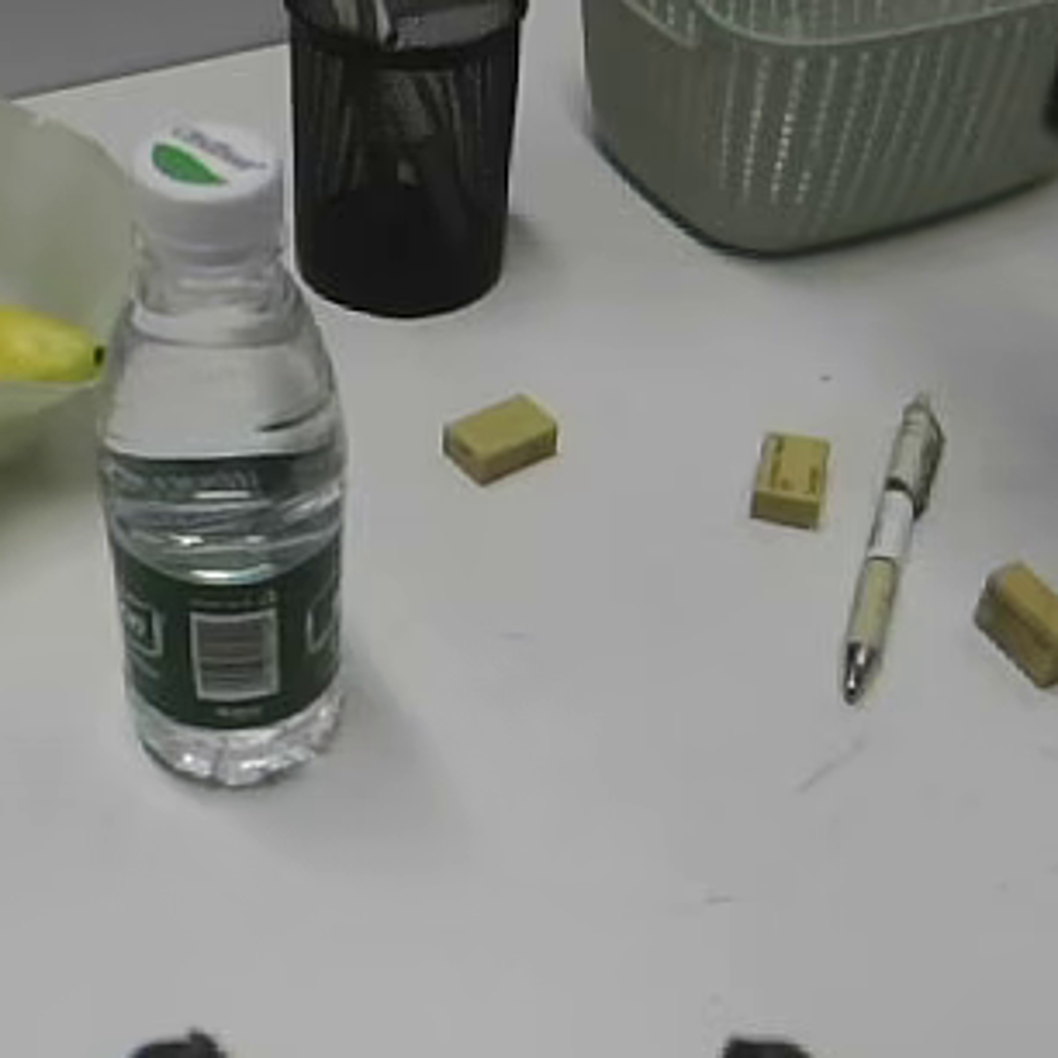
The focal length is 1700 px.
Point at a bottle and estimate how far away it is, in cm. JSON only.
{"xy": [223, 406], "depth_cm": 36.1}
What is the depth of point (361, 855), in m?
0.44
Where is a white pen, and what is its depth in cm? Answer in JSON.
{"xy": [904, 492], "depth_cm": 54.1}
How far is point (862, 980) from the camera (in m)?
0.42
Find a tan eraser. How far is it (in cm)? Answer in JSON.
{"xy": [1028, 620], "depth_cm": 48.4}
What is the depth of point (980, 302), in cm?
61.9
